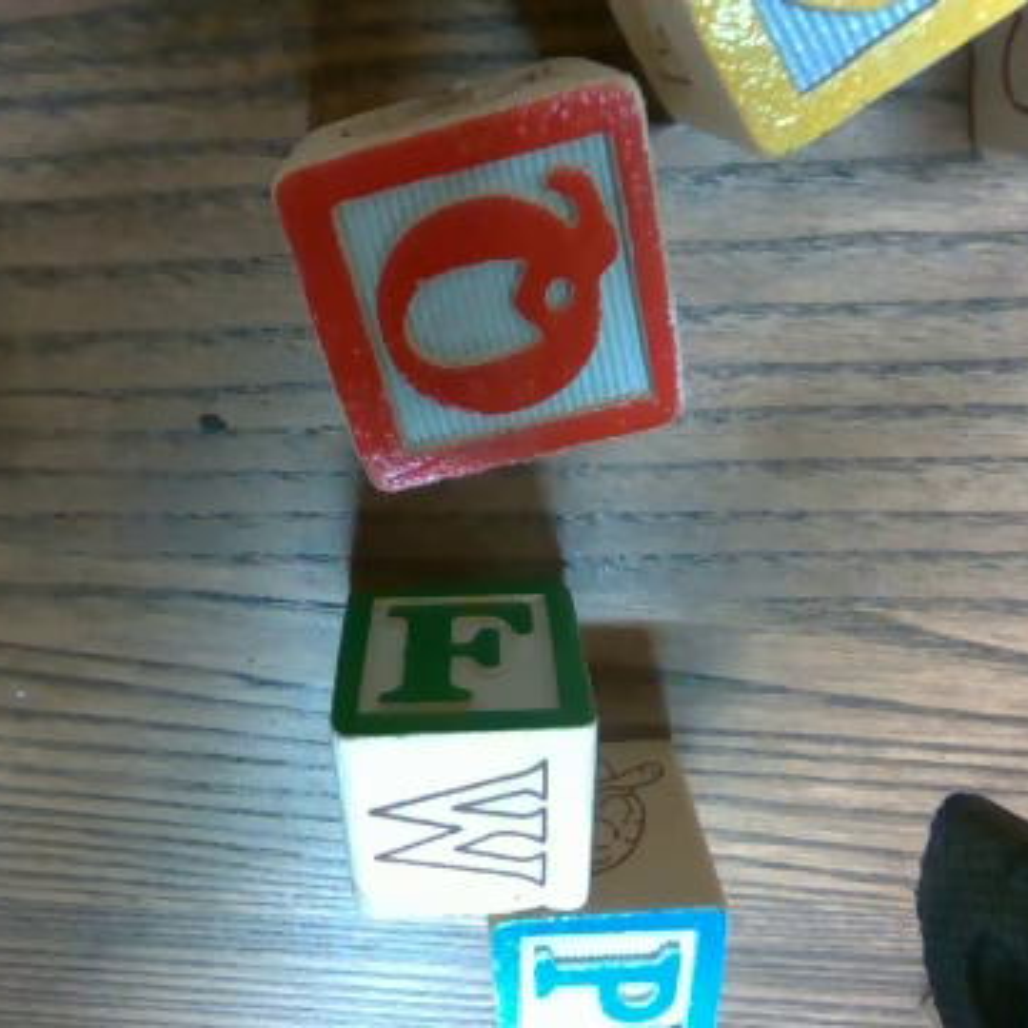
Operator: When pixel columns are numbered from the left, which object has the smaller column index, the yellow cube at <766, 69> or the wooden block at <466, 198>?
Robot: the wooden block
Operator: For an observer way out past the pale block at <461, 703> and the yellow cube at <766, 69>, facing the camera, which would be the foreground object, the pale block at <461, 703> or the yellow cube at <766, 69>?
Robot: the pale block
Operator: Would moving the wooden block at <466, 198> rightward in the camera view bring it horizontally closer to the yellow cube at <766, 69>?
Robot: yes
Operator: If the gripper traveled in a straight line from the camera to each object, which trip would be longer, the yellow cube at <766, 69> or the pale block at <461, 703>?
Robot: the pale block
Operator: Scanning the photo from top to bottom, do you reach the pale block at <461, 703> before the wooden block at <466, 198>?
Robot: no
